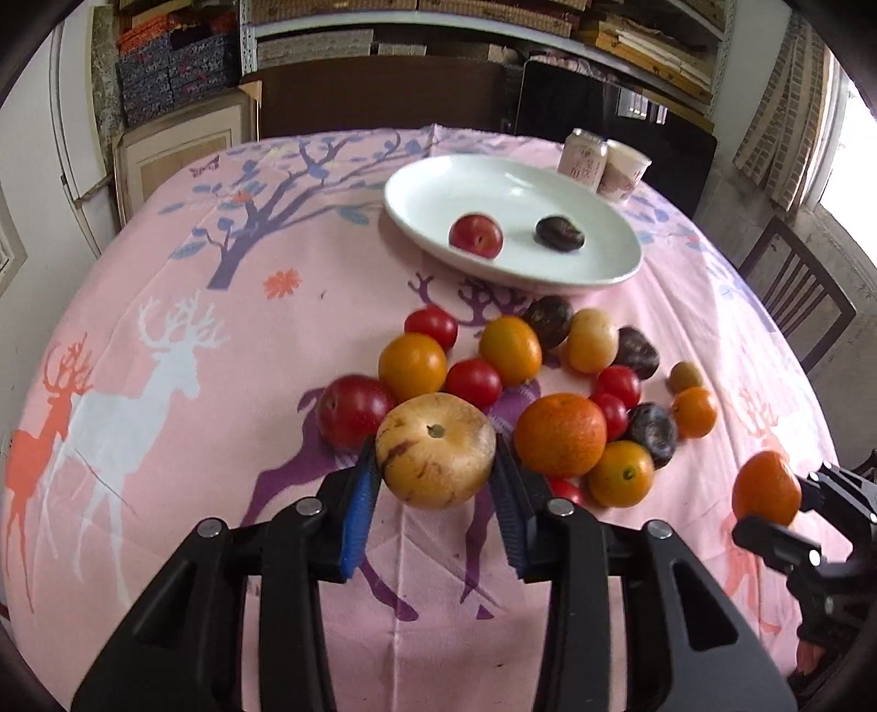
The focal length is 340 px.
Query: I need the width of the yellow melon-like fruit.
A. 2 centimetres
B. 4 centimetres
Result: B
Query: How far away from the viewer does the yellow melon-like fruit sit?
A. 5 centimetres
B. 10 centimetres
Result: B
